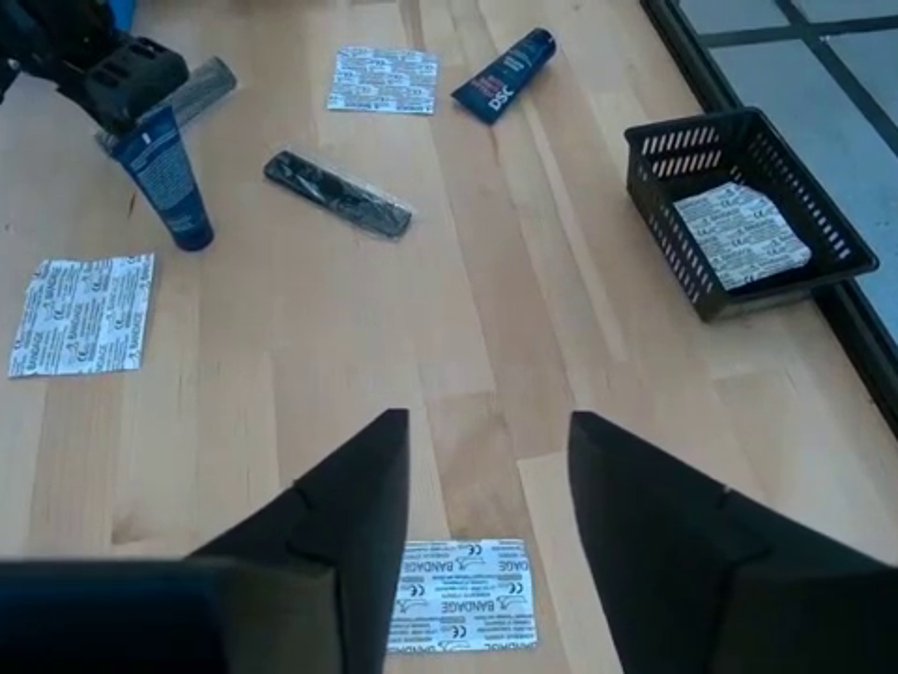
Give the straight-line distance between the white printed sachet at (461, 598) and the tool tip.
25.1 cm.
